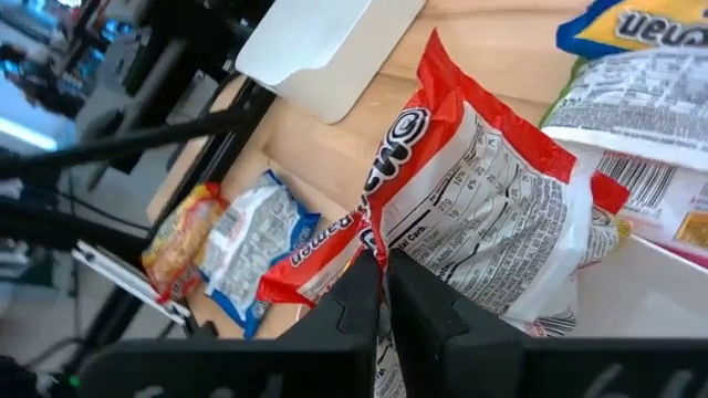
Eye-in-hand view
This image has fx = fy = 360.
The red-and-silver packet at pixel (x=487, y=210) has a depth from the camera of 0.106 metres.
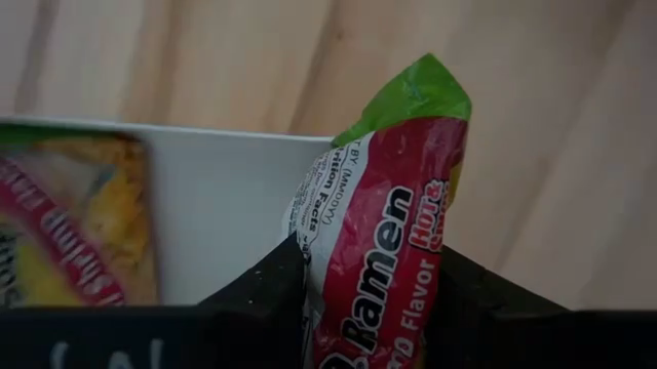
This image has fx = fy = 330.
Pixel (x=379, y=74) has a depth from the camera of 0.174 metres.
